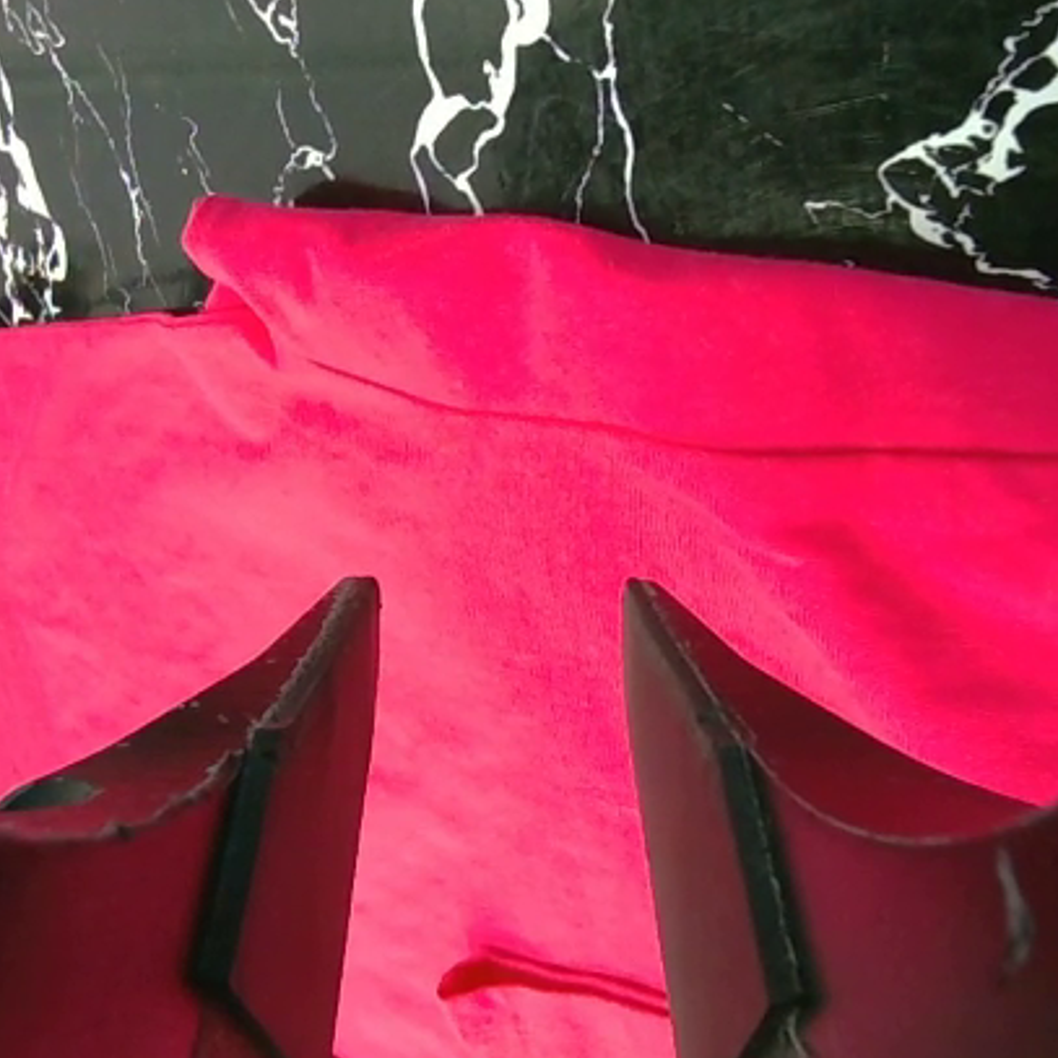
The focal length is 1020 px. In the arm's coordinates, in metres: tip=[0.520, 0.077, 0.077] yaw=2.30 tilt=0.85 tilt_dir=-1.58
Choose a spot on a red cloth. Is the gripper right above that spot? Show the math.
Red cloth: pixel (1015, 529)
Going straight down, the gripper lands at: (691, 491)
Error right in the image ≈ 0.056 m
Error up in the image ≈ 0.007 m, ignoring height (the point only appears below the landing spot because of the viewpoint)
Image right, in the arm's axes = (cos(yaw), sin(yaw)) = (cos(2.30), sin(2.30)) = (-0.666, 0.746)
Image up, in the arm's axes = (-sin(yaw), cos(yaw)) = (-0.746, -0.666)
Move = error right * image right + error up * image up = 0.056 * (-0.666, 0.746) + 0.007 * (-0.746, -0.666) = (-0.043, 0.037) m
New position = tip + move = (0.520, 0.077) + (-0.043, 0.037) = (0.477, 0.114) m
Length of the move = sqrt((-0.043)^2 + 0.037^2) = 0.057 m
Lined up (within 0.02 m)? 0.057 >= 0.02, so no
